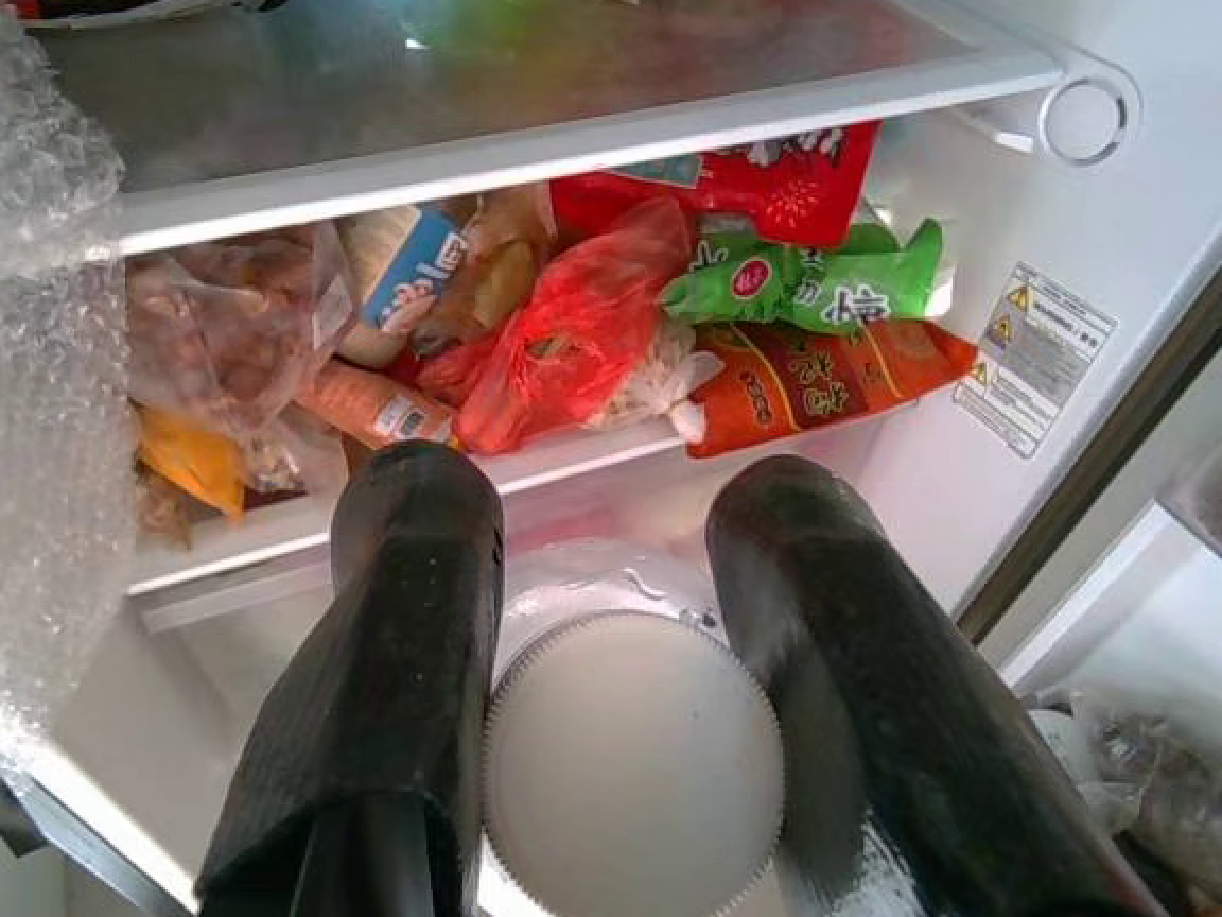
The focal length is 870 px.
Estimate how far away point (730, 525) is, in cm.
9.7
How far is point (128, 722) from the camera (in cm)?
46.8
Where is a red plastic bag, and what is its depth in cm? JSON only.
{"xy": [559, 359], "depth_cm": 52.0}
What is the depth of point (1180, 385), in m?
0.48
